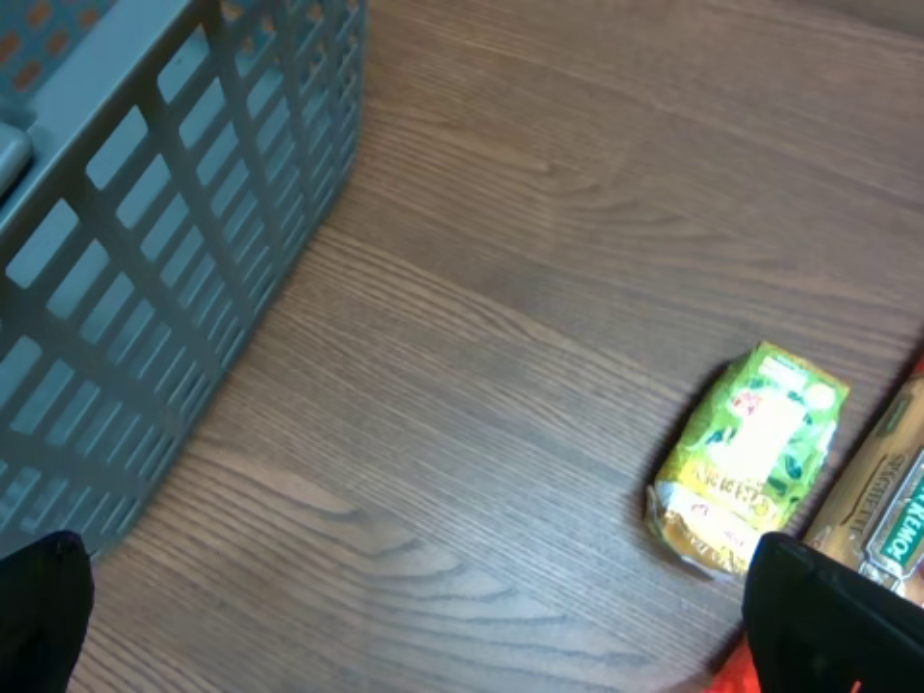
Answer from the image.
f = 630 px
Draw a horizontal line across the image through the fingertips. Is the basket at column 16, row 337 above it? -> Yes
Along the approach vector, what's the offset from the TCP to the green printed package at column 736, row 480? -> 20.9 cm
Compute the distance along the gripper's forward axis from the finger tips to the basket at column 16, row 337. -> 9.8 cm
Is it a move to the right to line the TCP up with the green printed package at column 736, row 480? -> Yes
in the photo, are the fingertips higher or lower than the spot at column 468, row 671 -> Higher
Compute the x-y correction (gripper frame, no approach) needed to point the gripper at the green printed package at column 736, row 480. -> 18.4 cm to the right, then 14.7 cm down
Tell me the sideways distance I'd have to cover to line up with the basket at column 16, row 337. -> 11.7 cm to the left
